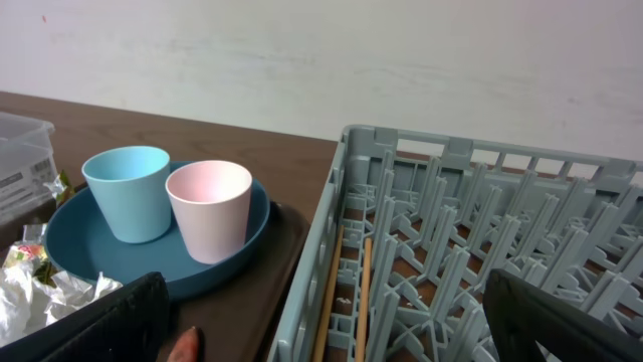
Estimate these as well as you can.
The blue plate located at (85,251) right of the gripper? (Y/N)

N.

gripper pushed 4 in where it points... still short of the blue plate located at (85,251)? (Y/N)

Y.

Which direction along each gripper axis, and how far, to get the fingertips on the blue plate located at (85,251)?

8.6 in to the left / 4.6 in down / 6.9 in forward.

